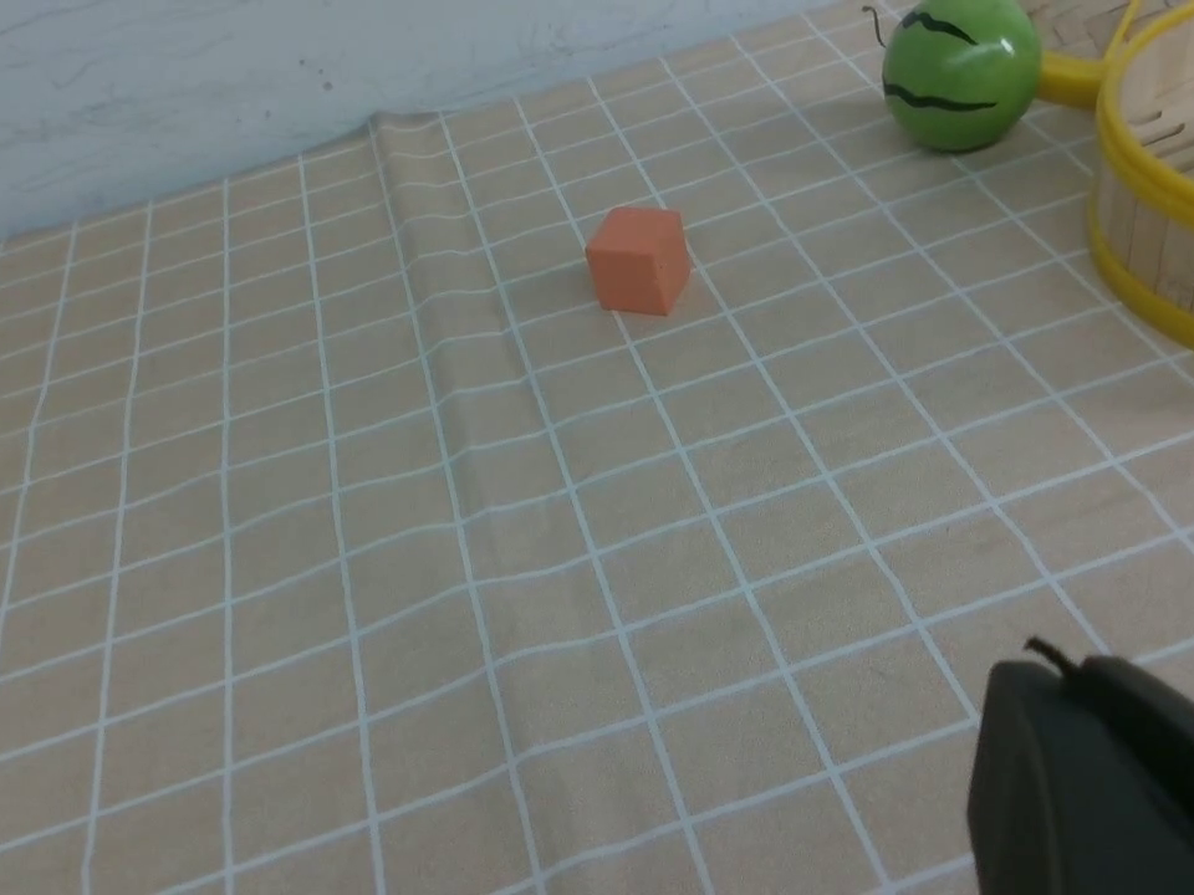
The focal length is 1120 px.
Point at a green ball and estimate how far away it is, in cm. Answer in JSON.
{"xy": [962, 64], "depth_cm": 53.2}
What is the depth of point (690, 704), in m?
0.371
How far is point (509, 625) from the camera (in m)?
0.410
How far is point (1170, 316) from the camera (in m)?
0.447
